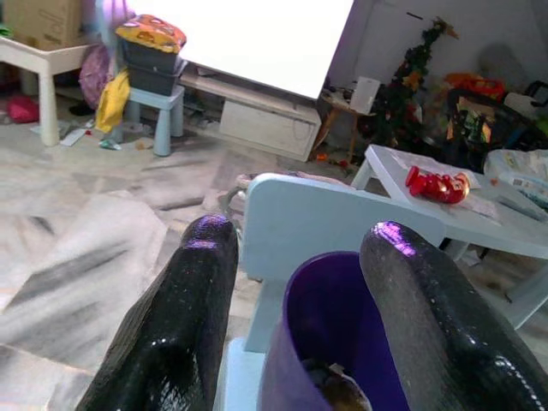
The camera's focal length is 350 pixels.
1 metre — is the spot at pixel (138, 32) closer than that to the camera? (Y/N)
N
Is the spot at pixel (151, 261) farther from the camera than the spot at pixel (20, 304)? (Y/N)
Y
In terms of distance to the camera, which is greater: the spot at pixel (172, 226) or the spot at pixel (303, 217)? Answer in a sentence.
The spot at pixel (172, 226) lies farther out.
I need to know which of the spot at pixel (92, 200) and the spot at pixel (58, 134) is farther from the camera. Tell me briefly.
Farther: the spot at pixel (58, 134)
